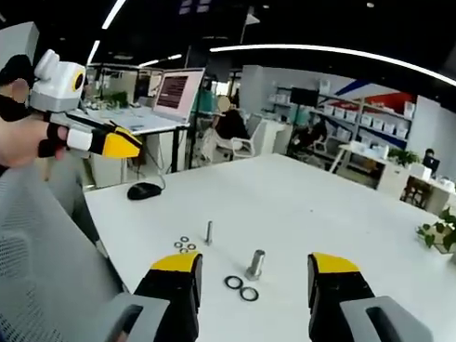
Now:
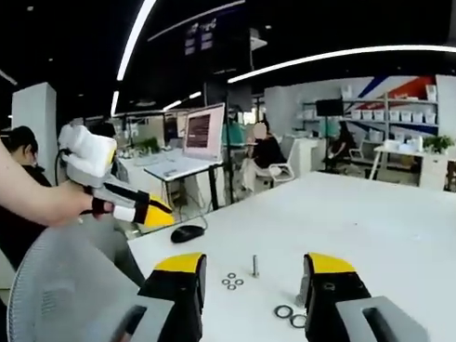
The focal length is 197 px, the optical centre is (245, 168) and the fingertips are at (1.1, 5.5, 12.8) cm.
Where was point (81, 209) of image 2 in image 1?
[38, 140]
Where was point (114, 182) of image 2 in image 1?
[78, 114]
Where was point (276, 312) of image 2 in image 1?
[226, 282]
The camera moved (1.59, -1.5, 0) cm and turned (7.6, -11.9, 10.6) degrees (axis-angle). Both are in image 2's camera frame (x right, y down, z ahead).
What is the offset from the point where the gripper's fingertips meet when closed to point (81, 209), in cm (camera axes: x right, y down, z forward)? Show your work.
In image 1: (38, 140)
Lens distortion: too large to triangulate
Estimated depth: about 20.2 cm
Right of the camera: about -23.5 cm
Down from the camera: about 5.8 cm
From the fingertips = (right, down, depth) - fingertips = (-23.5, 5.8, 20.2) - (1.1, 5.5, 12.8) = (-24.6, 0.3, 7.4) cm
Between the fingers? no
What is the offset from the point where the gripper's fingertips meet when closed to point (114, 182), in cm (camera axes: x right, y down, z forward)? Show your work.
In image 1: (78, 114)
Lens distortion: too large to triangulate
Estimated depth: about 26.9 cm
Right of the camera: about -21.4 cm
Down from the camera: about 2.3 cm
From the fingertips = (right, down, depth) - fingertips = (-21.4, 2.3, 26.9) - (1.1, 5.5, 12.8) = (-22.5, -3.2, 14.1) cm
Between the fingers? no
